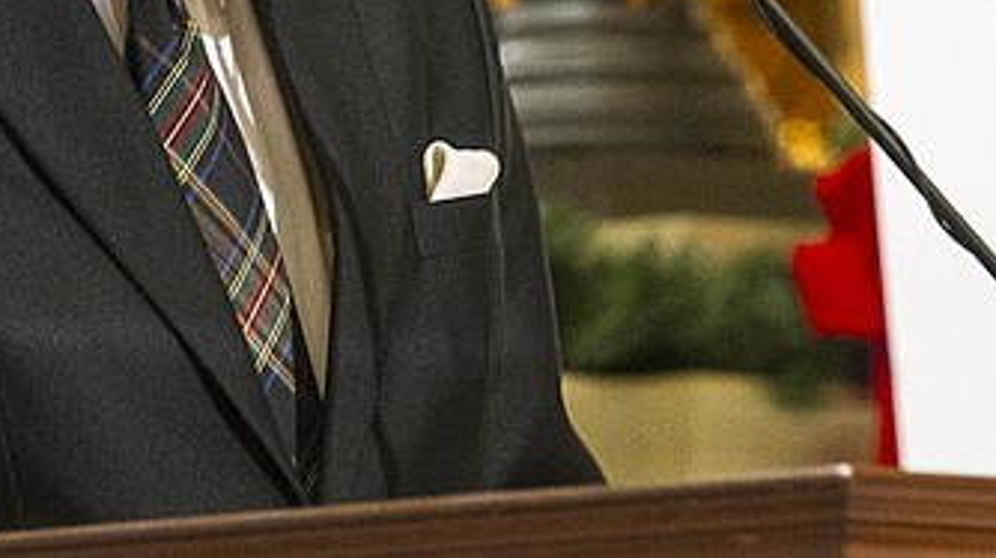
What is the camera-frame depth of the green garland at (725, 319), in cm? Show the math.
Edge pixels: (555, 311), (865, 353)
Real size across the line of sight ≈ 33.1 cm
Apparent size = √((865 − 555)² + (353 − 311)²) = 313 px
Focal length ≈ 7960 px
Depth = focal length × real size / apparent size = 7960 × 33.1 / 313 = 841.8 cm
